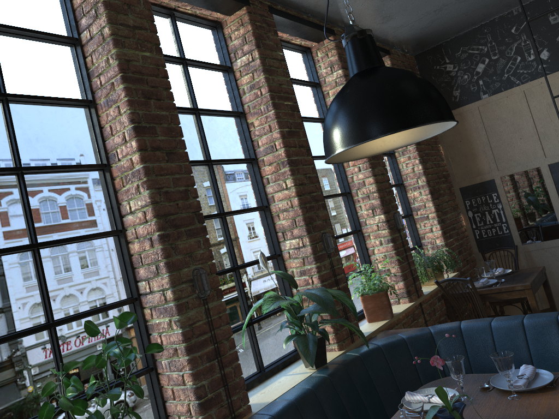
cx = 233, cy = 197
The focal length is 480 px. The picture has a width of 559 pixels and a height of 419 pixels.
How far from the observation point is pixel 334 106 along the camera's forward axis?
1.87 meters

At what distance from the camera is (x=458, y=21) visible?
5031 millimetres

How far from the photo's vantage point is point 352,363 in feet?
9.21

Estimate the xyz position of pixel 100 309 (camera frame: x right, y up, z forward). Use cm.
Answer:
(-61, -51, 219)

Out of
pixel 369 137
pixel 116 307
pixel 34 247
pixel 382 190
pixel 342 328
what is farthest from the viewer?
pixel 382 190

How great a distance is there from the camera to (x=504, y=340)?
2.75 meters

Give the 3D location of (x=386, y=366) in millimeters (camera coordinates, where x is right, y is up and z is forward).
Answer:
(923, -1020, 2897)

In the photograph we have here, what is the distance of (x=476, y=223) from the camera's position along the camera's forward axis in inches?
215

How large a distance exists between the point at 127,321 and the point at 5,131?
1.00 m

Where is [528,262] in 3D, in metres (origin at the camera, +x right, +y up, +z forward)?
(3.16, -0.70, 5.16)

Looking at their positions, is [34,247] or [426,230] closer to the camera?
[34,247]

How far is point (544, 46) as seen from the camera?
4921mm

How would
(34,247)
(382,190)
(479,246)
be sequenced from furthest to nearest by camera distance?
1. (479,246)
2. (382,190)
3. (34,247)

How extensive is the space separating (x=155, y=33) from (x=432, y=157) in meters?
3.83

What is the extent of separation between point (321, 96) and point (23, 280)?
10.2 feet

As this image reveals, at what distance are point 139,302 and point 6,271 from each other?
636 mm

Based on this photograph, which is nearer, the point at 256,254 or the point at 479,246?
the point at 256,254

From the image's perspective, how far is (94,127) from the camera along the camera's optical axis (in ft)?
8.09

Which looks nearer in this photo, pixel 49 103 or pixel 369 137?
pixel 369 137

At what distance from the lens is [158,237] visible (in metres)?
2.24

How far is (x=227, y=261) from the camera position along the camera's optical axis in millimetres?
2935

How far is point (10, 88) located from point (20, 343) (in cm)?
113

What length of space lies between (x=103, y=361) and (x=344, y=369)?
4.85 ft
